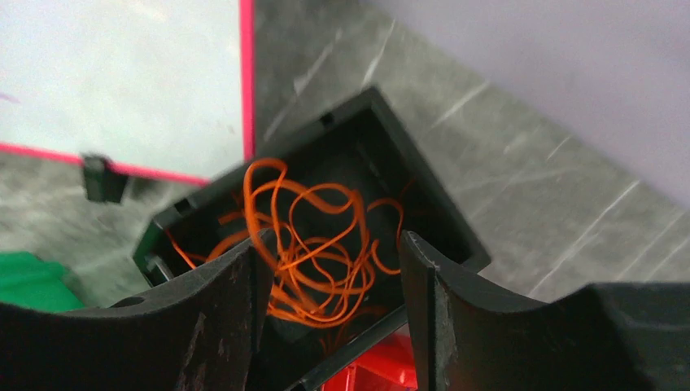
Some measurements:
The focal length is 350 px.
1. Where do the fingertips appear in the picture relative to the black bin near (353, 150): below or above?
Below.
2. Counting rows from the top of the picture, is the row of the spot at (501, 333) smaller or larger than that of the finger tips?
Larger.
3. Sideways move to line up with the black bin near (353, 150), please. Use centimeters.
0.7 cm right.
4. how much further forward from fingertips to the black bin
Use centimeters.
About 11.8 cm.
